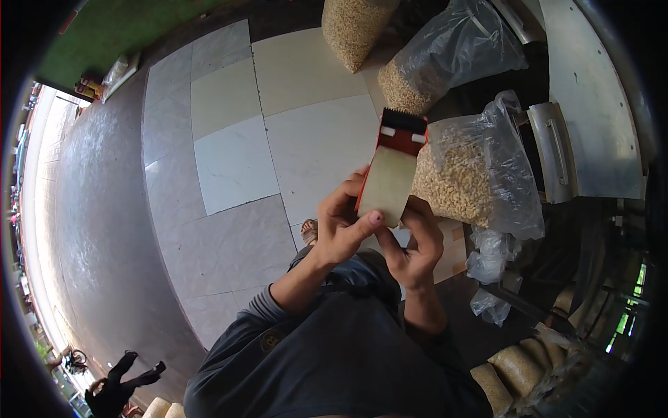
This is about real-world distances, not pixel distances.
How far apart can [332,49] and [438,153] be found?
4.423ft

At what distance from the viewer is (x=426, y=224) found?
23.2cm

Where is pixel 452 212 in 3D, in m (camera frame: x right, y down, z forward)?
(0.437, 0.010, 0.725)

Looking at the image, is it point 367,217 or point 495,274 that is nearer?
point 367,217

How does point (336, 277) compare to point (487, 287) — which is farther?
point (487, 287)

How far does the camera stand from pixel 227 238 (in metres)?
1.479

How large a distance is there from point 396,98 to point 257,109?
41.17 inches

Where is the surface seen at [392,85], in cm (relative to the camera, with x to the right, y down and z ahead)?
(37.5, -81.9, 120.9)

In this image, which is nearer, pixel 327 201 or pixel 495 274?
pixel 327 201

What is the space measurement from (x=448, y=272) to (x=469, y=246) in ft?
1.023

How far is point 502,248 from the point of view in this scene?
1339 mm

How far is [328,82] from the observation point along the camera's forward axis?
4.943 ft

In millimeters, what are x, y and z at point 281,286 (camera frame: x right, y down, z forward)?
(-91, 128, 336)

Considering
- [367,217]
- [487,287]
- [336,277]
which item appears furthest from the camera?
[487,287]

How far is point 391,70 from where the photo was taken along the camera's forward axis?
3.785 feet

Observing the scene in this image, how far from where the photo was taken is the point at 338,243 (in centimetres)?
25.8

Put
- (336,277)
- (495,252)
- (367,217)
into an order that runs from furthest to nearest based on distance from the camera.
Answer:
(495,252)
(336,277)
(367,217)

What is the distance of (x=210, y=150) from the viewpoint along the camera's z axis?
1472 millimetres

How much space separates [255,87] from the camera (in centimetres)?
144.8

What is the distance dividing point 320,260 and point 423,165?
0.605 metres

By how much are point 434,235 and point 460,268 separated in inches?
72.17

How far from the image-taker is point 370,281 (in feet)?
1.687

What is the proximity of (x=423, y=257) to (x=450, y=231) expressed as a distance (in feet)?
5.503
